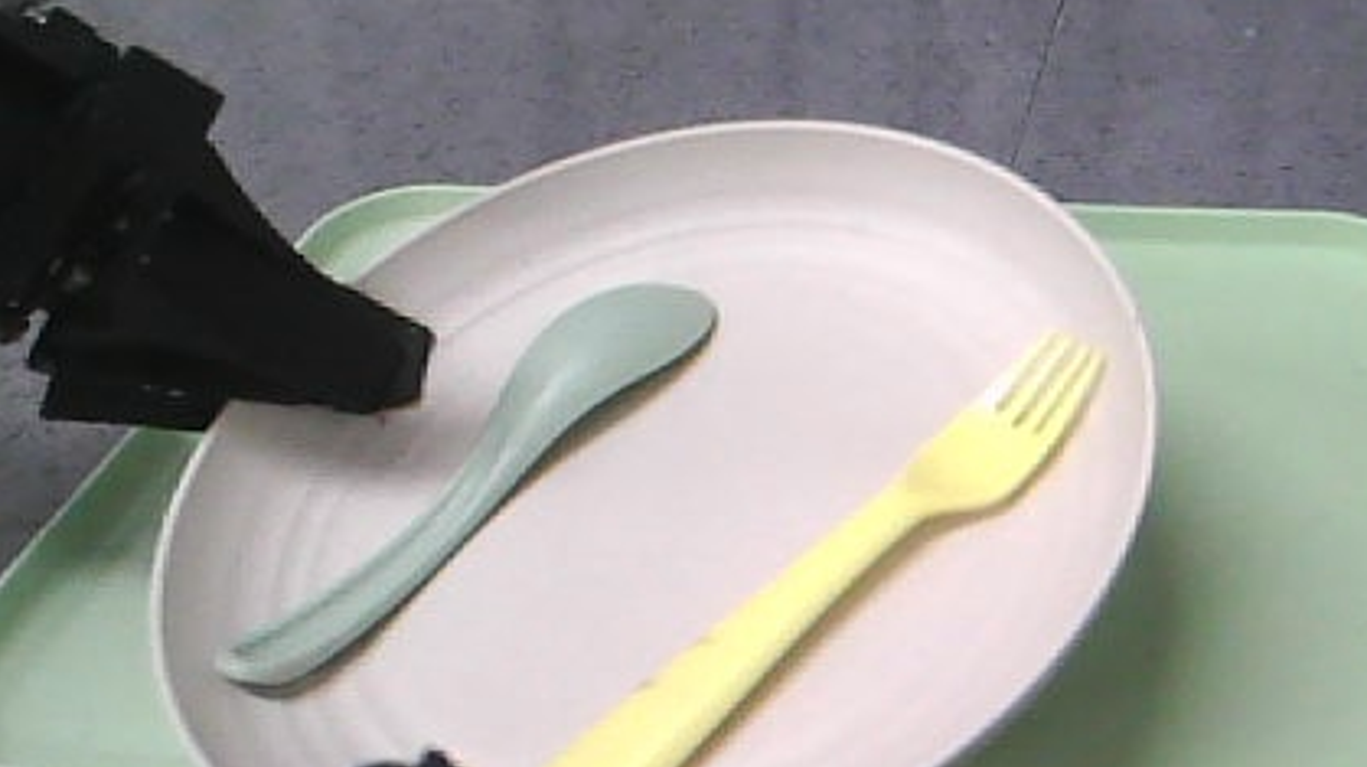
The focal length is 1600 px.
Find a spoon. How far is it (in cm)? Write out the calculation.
Position in the image: (631, 331)
Endpoints: (231, 678), (677, 287)
Span in the image = √((677 − 231)² + (678 − 287)²) = 593 px
Physical span ≈ 14.3 cm
Distance from the camera = focal length × physical span ÷ span in the image = 1600 × 14.3 ÷ 593 = 38.6 cm
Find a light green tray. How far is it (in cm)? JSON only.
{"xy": [1241, 755], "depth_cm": 36.2}
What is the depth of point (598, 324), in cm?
40.7
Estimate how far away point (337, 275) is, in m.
0.56
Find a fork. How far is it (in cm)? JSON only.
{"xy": [1003, 438], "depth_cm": 36.3}
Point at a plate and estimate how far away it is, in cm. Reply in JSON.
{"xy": [879, 269], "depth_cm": 41.2}
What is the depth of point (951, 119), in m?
0.62
